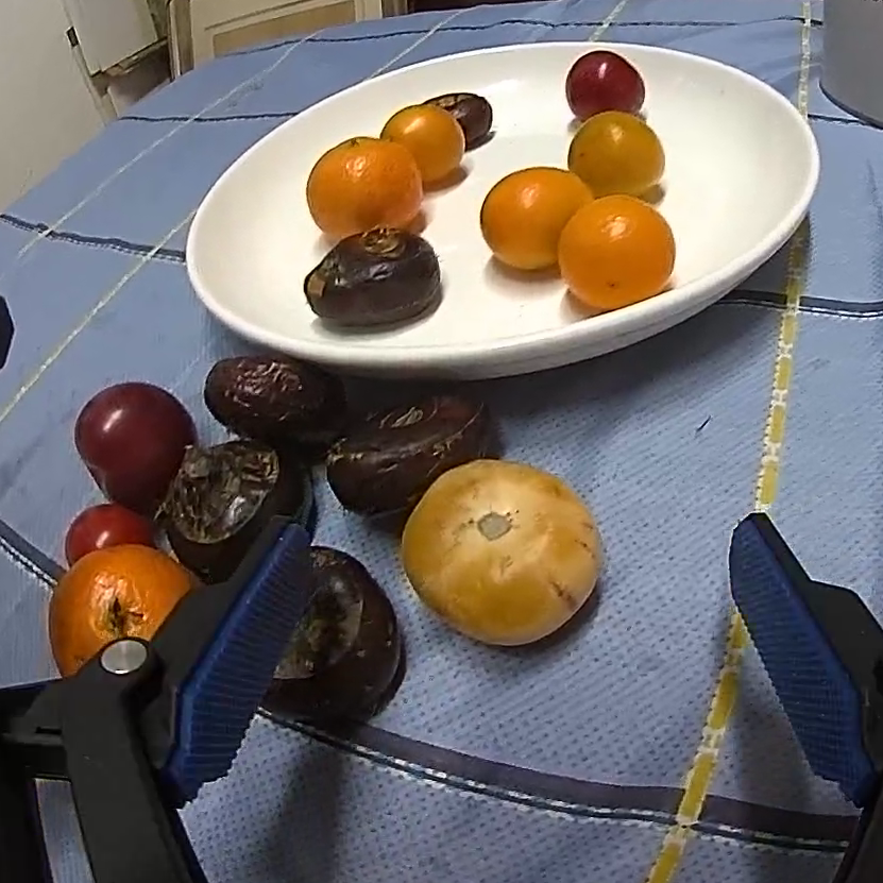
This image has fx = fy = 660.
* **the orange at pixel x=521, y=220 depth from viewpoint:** 20.9cm
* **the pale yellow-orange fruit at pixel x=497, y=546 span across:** 4.1cm
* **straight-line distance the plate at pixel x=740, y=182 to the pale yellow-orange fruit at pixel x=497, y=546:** 18.6cm
